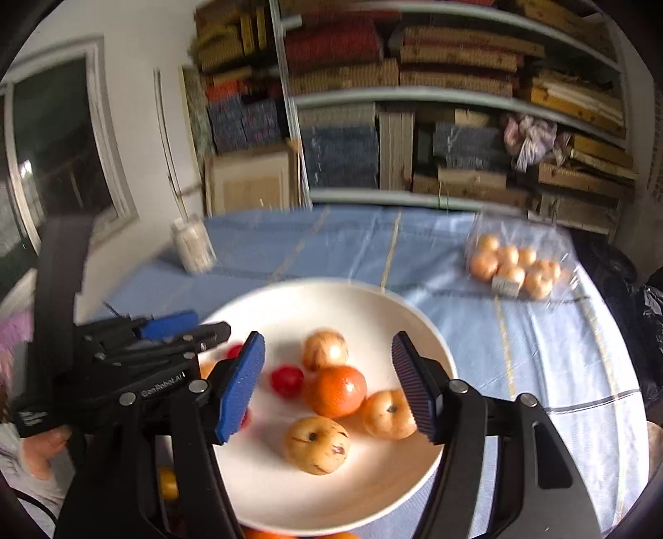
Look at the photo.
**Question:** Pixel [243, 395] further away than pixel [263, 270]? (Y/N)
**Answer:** N

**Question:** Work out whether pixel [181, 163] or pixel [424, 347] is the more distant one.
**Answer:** Pixel [181, 163] sits farther back.

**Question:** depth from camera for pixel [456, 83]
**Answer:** About 30.1 inches.

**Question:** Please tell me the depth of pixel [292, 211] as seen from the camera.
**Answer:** I'd estimate 22.9 inches.

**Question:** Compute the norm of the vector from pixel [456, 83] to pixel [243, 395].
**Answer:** My estimate is 49.2 inches.

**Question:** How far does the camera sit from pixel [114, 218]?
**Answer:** It's 39.4 inches away.

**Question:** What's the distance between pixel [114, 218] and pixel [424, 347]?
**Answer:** Roughly 59.7 inches in a straight line.

